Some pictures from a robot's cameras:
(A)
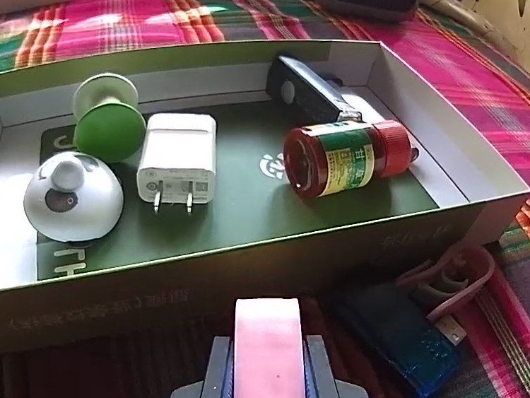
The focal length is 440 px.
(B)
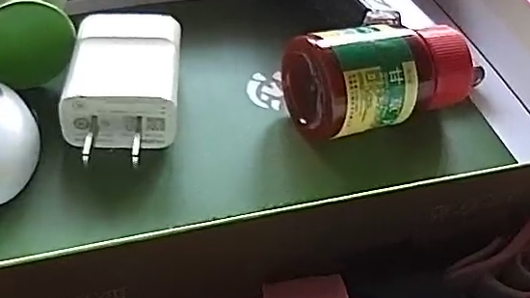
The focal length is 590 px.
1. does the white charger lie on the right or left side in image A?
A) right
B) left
B
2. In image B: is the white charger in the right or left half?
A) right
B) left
B
